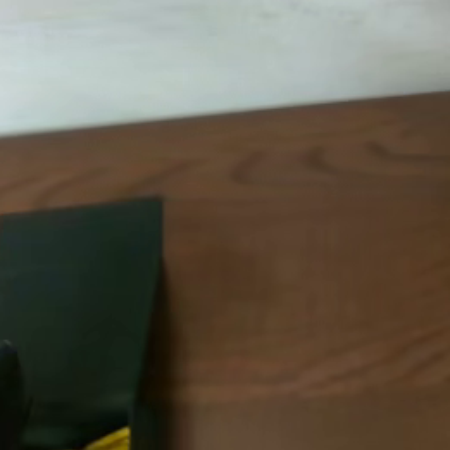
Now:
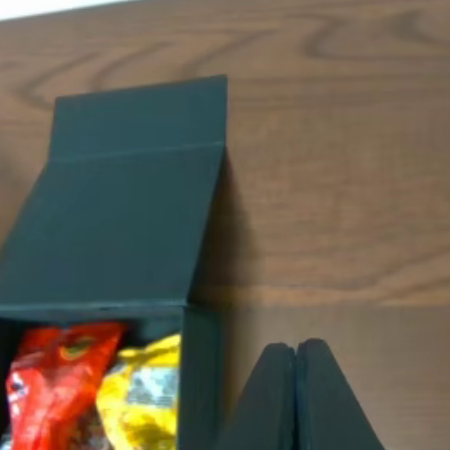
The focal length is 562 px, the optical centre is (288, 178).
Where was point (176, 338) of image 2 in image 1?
[121, 433]
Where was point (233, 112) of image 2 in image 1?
[169, 229]
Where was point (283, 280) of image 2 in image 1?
[217, 378]
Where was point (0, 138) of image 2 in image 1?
out of view
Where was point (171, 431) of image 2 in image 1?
out of view
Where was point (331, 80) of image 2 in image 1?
[255, 202]
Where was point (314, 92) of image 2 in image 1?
[240, 212]
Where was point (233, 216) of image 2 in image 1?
[169, 322]
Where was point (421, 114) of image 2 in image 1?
[330, 231]
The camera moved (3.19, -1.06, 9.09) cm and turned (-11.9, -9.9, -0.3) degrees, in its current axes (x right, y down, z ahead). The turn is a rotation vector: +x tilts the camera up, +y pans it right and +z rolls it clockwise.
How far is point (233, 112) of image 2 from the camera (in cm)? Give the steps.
Match in image 1: (169, 229)
Lens distortion: small
Corrected for the turn = (169, 229) rotated by (11.9, 9.9, 0.3) degrees = (268, 111)
Parallax in x = 268 - 233 = 35 px
Pixels from centre = 268 - 288 = -20 px
Depth = (focal length · move right - pixels from centre · move ahead) / parallax = (562 · 3.19 - (-20) · 9.09) / 35 = (1792.78 - (-181.8)) / 35 = 1974.58 / 35 = 56.4 cm
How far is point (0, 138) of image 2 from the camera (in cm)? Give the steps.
Match in image 1: out of view, so can't triangulate
Estimated depth ≈ 62.4 cm
